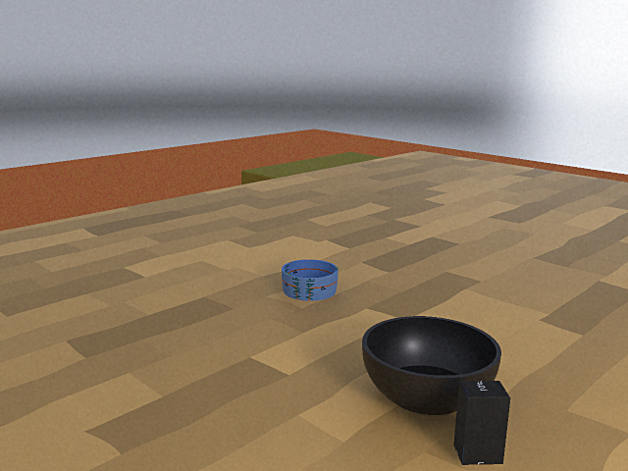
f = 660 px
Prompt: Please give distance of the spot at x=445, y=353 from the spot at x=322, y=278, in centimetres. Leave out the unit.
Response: 18.7

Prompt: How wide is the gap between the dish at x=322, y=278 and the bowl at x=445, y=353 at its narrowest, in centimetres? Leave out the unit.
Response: 15.6

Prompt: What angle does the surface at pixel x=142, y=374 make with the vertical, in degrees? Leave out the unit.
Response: 90

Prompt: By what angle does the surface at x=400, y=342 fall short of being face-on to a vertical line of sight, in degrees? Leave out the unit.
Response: 68

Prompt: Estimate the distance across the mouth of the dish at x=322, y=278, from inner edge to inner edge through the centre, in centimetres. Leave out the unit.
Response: 5.9

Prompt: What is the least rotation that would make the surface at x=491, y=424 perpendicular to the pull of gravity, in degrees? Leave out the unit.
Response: 90

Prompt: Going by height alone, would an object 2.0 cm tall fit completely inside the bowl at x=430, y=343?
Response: yes

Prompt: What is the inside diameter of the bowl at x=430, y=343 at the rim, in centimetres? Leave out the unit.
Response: 10.1

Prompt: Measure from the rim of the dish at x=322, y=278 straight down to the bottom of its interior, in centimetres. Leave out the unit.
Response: 2.4

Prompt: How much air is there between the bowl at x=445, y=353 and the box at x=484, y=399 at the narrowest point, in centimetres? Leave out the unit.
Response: 1.8

